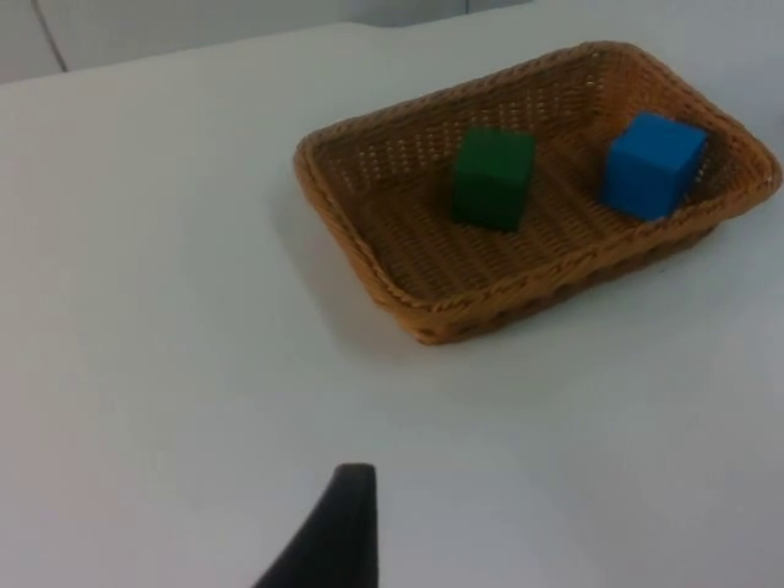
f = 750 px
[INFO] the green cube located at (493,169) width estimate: 5 cm
